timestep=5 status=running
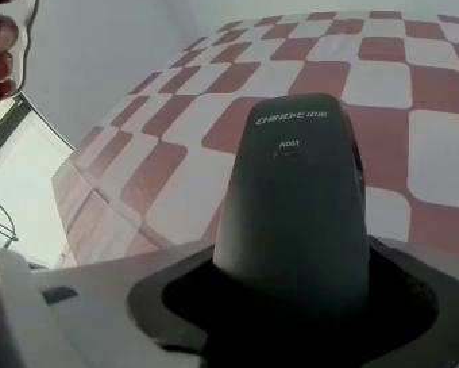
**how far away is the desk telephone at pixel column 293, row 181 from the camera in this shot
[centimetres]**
8.2

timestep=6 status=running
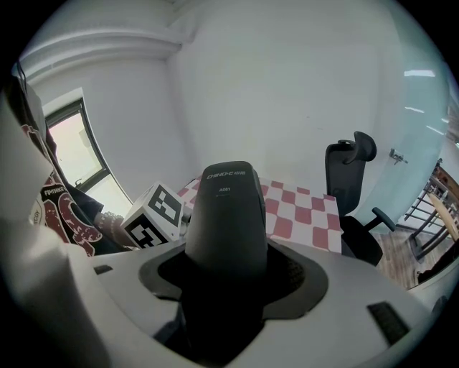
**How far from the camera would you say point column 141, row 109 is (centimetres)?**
84.3

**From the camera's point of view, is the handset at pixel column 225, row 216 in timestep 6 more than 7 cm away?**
Yes

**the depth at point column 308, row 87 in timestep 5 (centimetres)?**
19.9

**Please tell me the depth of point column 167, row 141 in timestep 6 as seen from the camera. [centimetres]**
125.4

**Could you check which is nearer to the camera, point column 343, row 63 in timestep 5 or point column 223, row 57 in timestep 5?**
point column 343, row 63 in timestep 5

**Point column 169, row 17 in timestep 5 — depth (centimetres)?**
117.2

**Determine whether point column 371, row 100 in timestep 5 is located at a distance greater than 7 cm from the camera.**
Yes

